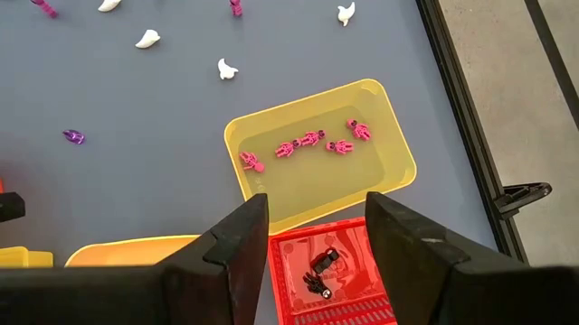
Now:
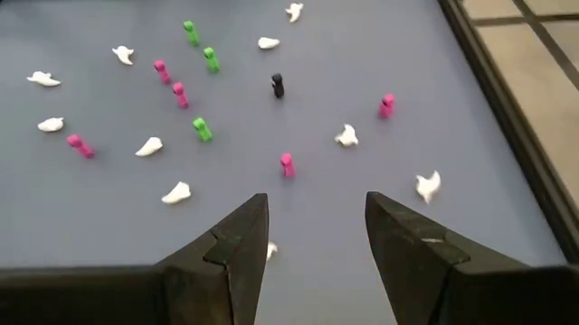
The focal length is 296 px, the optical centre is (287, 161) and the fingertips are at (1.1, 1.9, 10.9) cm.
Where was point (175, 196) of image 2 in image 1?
[147, 40]
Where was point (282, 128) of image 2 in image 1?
out of view
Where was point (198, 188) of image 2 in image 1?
[165, 32]
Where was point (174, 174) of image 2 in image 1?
[140, 24]
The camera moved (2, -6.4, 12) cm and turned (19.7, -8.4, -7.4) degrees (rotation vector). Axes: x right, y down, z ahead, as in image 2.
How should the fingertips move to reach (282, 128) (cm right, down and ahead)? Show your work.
Match in image 1: out of view, so can't triangulate
Depth by eye ≈ 35.8 cm
Right of the camera = (x - centre x) × depth / focal length = (282 - 287) × 35.8 / 296 = -0.6 cm
Down from the camera = (y - centre y) × depth / focal length = (128 - 161) × 35.8 / 296 = -4.0 cm
Offset = (right, down, depth) - fingertips = (-0.6, -4.0, 35.8) - (1.1, 1.9, 10.9) = (-1.7, -5.9, 24.9) cm
Between the fingers? no
